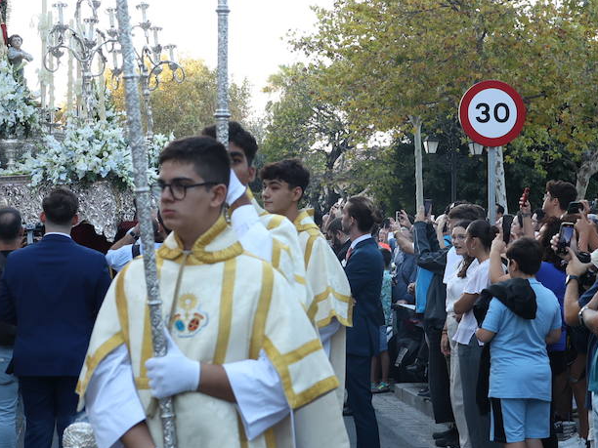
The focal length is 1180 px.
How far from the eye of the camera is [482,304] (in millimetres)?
7328

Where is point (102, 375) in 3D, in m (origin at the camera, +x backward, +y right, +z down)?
(-3.54, -0.57, 0.44)

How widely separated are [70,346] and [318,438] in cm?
359

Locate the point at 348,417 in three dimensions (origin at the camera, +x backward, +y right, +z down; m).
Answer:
(-10.90, 0.46, 1.78)

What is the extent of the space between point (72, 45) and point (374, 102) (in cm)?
1194

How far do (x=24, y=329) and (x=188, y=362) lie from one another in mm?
3914

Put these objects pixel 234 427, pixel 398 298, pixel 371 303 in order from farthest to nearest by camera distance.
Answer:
1. pixel 398 298
2. pixel 371 303
3. pixel 234 427

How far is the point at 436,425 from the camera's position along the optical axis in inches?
412

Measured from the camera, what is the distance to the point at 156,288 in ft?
11.3

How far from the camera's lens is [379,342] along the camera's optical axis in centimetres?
813

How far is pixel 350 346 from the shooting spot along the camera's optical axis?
7958 mm

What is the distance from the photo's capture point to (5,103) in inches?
594

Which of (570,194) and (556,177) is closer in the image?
(570,194)

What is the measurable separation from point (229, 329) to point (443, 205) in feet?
130

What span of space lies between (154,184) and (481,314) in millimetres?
6244

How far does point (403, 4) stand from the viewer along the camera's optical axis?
2734 centimetres

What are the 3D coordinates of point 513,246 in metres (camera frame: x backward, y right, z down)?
(-7.19, 1.32, 0.14)

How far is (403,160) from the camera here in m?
44.9

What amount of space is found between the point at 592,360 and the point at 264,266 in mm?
2389

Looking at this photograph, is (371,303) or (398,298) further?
(398,298)

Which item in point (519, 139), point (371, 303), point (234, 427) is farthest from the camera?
point (519, 139)

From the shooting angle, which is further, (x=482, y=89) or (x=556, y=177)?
(x=556, y=177)

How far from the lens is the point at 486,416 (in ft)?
26.0
